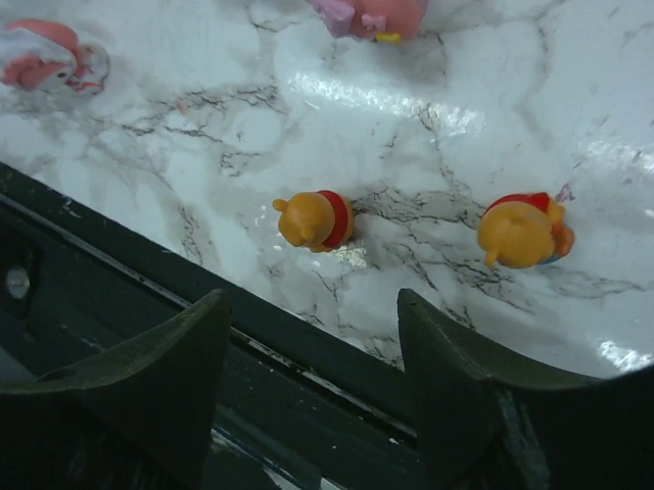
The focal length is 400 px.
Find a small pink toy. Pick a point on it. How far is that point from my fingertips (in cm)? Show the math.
Where the fingertips would meet: pixel (313, 300), depth ~ 14.9 cm
Small pink toy: pixel (44, 56), depth ~ 23.3 cm
Ahead = object depth - fingertip depth = 23.3 - 14.9 = 8.4 cm
Right of the fingertips ~ -16.1 cm
Down from the fingertips ~ -13.2 cm
Total distance = sqrt(ahead**2 + right**2 + down**2) = sqrt(8.4**2 + (-16.1)**2 + (-13.2)**2) = 22.5 cm
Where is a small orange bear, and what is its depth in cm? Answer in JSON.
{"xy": [317, 219], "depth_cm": 17.4}
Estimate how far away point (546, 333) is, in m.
0.18
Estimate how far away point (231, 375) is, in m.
0.26
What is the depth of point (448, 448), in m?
0.09
